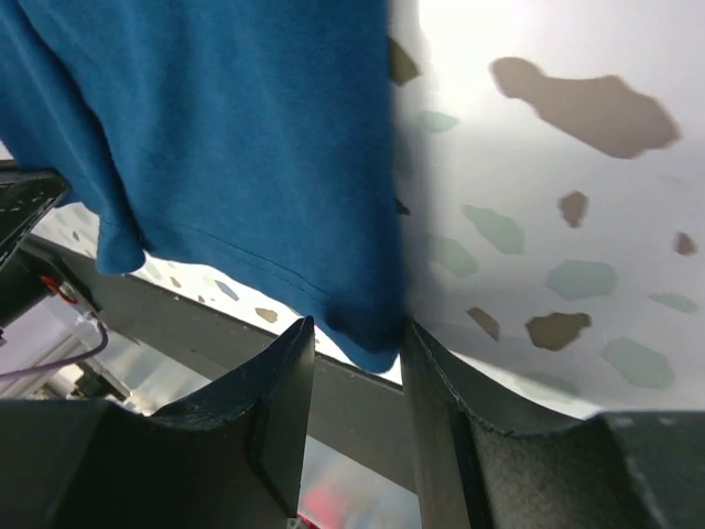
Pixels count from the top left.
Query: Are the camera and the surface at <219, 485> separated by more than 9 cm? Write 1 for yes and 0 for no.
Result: 0
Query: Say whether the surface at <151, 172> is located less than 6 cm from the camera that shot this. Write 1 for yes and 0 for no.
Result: 0
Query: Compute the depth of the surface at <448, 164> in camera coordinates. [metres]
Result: 0.095 m
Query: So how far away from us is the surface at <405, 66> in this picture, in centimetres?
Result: 8.4 cm
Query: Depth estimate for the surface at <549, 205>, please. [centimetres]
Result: 8.8 cm
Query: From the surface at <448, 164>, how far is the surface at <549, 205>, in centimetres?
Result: 2.3 cm
